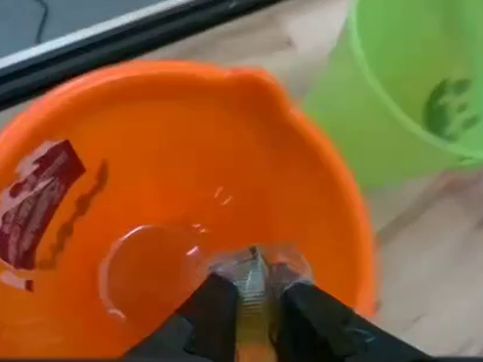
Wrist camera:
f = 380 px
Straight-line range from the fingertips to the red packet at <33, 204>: 11.6 cm.
